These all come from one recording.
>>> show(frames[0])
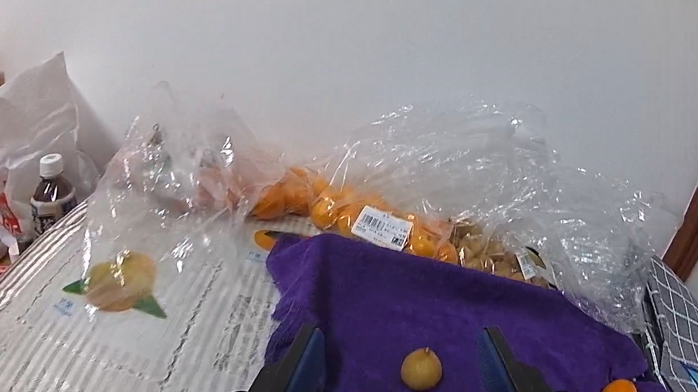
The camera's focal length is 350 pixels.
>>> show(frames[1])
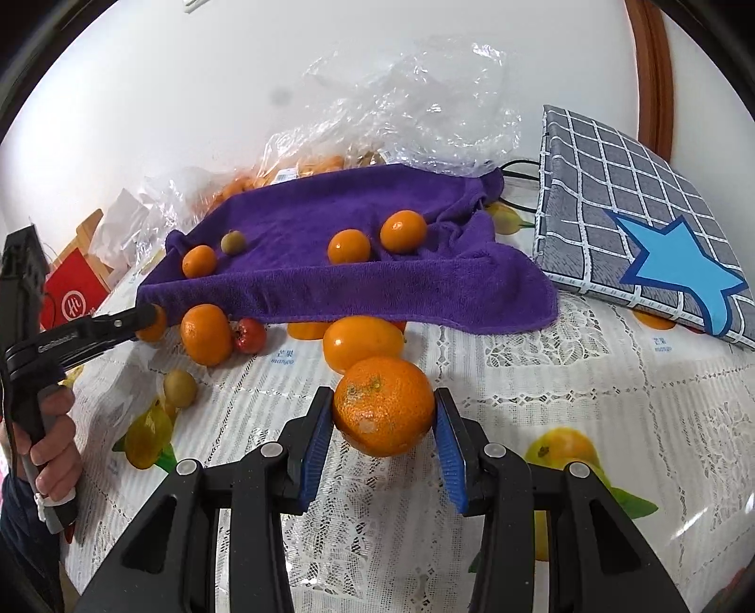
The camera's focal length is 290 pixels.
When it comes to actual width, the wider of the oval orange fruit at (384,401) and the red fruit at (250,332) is the oval orange fruit.
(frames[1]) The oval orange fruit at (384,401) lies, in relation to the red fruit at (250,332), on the right side of it in the image.
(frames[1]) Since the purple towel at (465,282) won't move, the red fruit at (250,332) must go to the right in the image to meet it.
